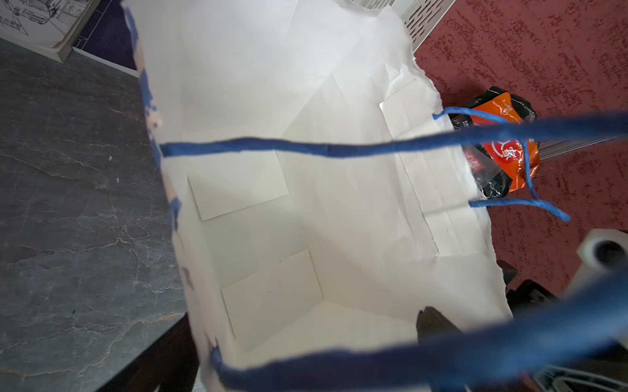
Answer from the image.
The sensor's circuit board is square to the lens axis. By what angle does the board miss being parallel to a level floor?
33°
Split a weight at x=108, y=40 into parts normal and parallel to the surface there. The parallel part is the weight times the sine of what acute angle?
2°
